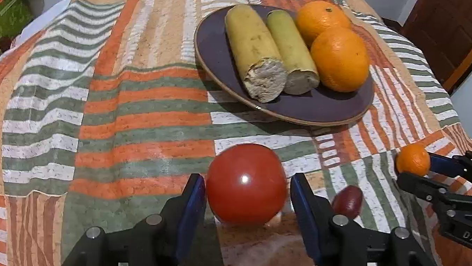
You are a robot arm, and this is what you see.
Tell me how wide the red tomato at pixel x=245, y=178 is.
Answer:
Roughly 4cm.
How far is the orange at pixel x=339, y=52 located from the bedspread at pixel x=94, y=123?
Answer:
About 21cm, straight-line.
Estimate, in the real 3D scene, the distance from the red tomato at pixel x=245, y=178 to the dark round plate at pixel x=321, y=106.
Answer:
Around 12cm, point to point.
